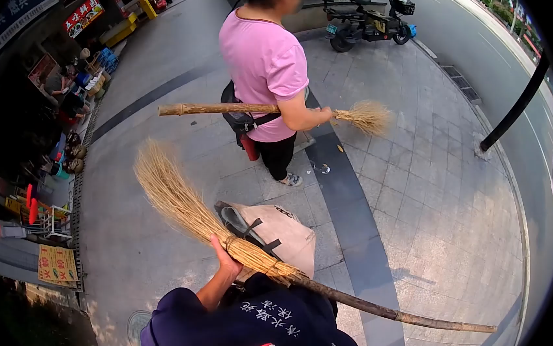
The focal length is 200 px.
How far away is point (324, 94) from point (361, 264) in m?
1.549

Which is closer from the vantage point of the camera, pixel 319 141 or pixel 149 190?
pixel 149 190

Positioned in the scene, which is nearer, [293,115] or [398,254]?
[293,115]

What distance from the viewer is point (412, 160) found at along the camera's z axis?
1446mm

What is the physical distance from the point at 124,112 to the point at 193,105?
2.983 metres

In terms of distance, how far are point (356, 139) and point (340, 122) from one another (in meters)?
0.199

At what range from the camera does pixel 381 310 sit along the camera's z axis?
1.195 feet

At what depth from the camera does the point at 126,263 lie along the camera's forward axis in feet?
4.744

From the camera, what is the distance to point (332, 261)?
49.90 inches

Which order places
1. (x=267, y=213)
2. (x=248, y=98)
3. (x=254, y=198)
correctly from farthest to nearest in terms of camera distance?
(x=254, y=198) → (x=267, y=213) → (x=248, y=98)

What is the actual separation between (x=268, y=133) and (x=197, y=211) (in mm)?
407

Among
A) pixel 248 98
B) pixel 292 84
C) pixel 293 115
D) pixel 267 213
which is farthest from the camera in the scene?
pixel 267 213

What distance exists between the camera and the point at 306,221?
138.9 cm

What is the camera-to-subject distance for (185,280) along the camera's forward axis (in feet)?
4.260

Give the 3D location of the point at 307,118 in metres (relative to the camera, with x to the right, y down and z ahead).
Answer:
(0.100, -0.173, 0.614)

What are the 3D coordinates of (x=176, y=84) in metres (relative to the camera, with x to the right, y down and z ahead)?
(-1.323, -1.197, 2.268)

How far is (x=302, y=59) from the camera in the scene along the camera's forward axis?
501 millimetres

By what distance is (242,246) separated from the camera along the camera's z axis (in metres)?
0.519

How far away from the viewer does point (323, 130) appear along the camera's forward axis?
5.284ft

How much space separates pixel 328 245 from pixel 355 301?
0.956m

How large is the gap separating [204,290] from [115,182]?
208.7cm

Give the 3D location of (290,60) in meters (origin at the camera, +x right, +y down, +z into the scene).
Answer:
(0.043, -0.298, 0.473)

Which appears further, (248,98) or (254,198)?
(254,198)
